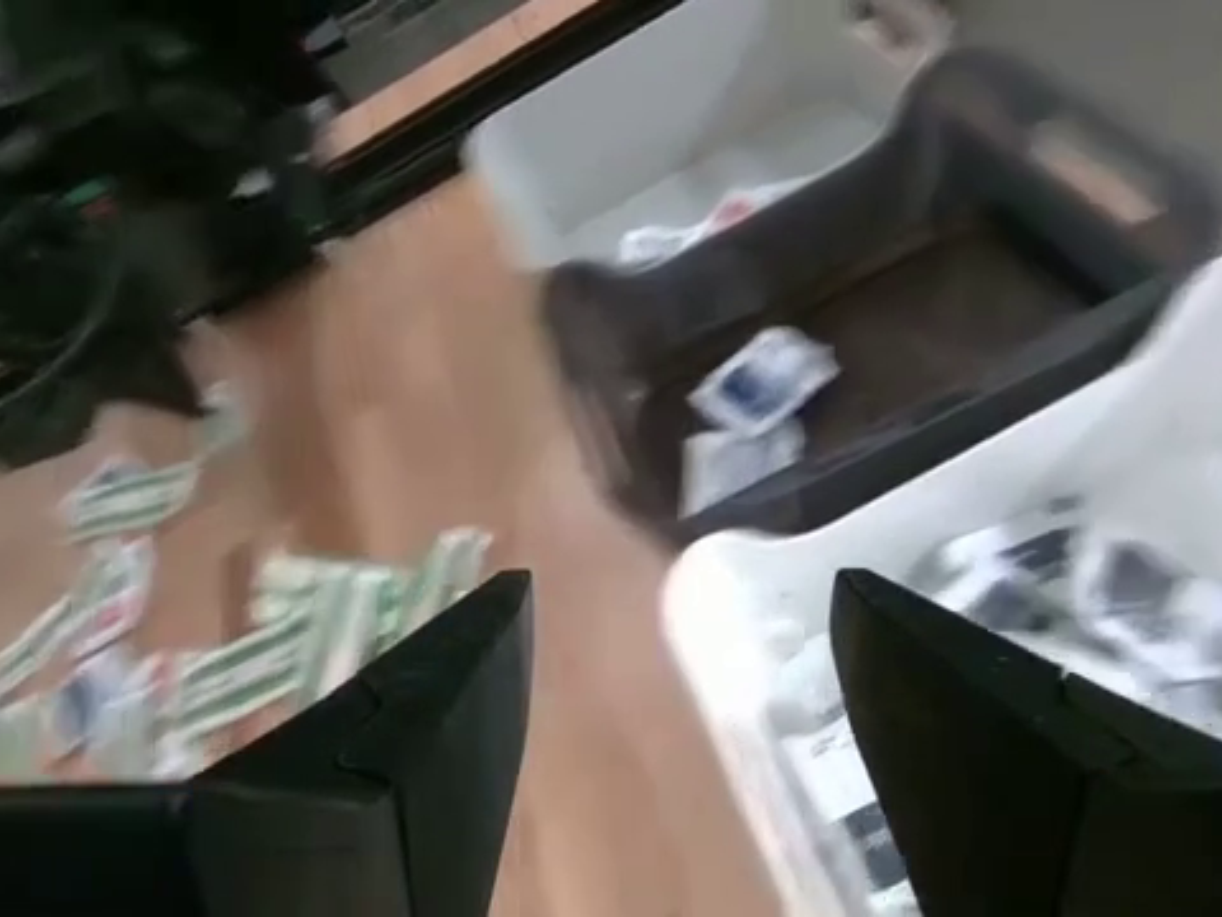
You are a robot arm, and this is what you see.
Input: Is the dark bin at pixel (983, 253) too wide to grasp if the fingers open to 500 mm?
A) No B) Yes
Output: A
Input: If we moved the dark bin at pixel (983, 253) instead of the camera, which way sideways would it need to go to be horizontally centred in the photo?
A) right B) left
Output: B
